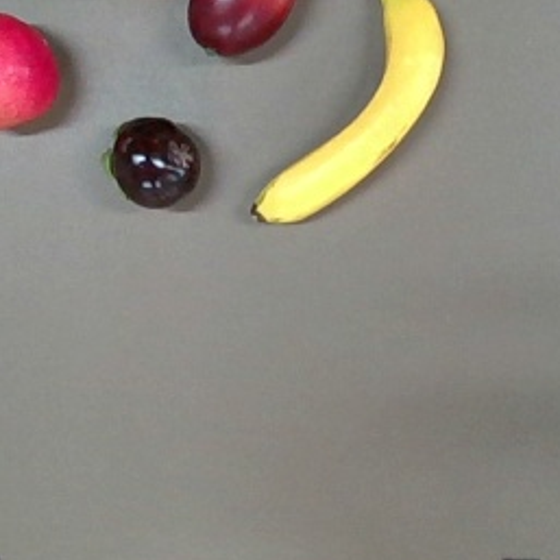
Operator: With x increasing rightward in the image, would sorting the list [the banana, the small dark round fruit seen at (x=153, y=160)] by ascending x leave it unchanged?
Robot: no
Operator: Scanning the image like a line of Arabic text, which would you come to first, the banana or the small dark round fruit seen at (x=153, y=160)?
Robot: the banana
